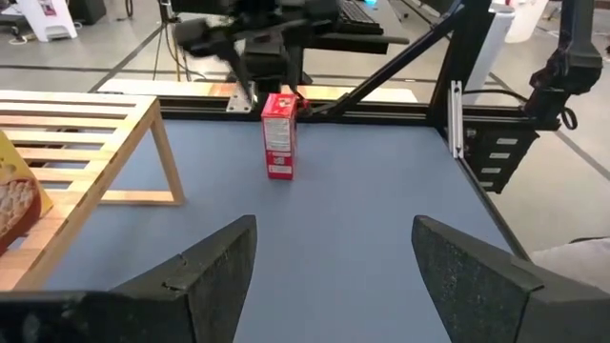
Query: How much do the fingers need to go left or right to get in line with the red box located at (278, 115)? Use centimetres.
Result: Left by 5.2cm.
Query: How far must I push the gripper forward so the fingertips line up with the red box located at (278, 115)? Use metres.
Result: 0.338m.
